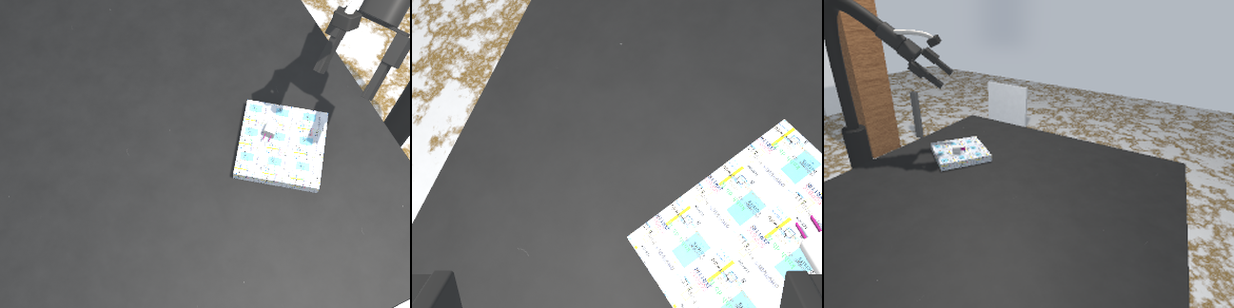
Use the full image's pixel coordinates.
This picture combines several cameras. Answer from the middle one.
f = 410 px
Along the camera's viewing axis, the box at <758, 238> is 34 centimeters out.
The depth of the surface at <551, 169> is 46 centimeters.
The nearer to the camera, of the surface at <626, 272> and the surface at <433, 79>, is the surface at <626, 272>.
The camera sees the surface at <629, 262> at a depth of 39 centimeters.
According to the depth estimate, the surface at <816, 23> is 43 centimeters from the camera.
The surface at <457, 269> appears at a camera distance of 45 centimeters.
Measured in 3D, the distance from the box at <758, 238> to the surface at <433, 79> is 172 centimeters.
